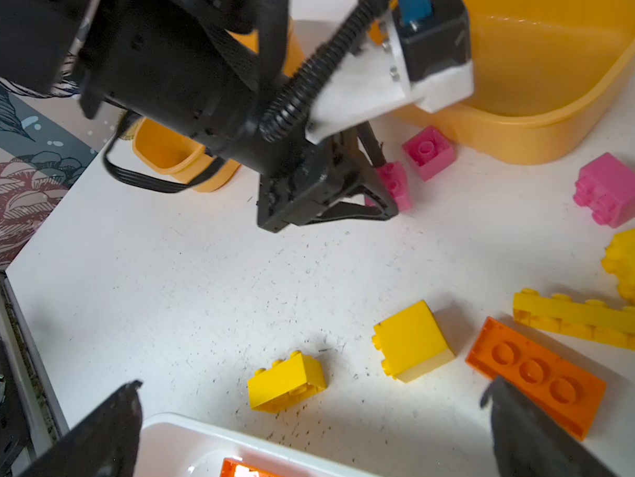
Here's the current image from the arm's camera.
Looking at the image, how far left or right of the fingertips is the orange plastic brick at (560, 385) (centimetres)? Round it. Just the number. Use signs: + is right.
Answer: 14
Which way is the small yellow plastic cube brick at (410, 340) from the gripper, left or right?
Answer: right
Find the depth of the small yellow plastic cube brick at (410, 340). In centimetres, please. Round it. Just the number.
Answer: 22
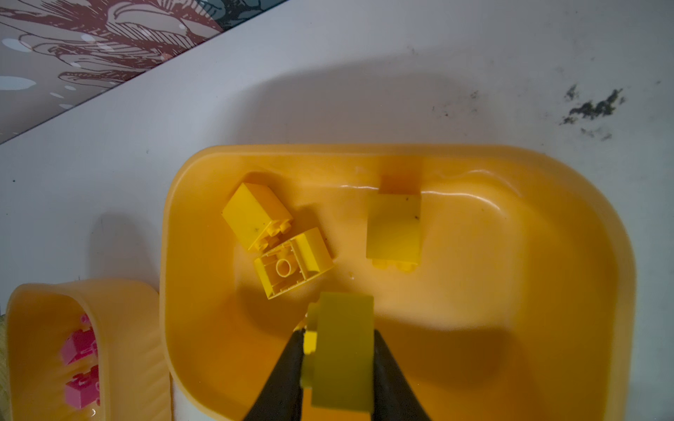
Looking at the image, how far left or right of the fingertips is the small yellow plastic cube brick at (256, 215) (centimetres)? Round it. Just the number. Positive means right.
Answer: -6
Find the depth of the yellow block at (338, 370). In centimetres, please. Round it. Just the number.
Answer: 7
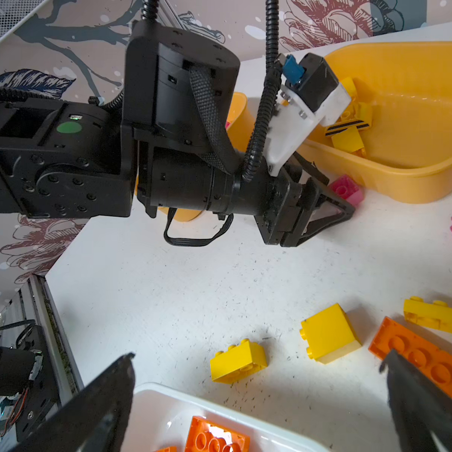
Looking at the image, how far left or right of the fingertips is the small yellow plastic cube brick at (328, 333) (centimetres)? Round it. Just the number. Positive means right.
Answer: 6
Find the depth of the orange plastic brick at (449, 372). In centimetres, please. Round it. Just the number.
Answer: 18
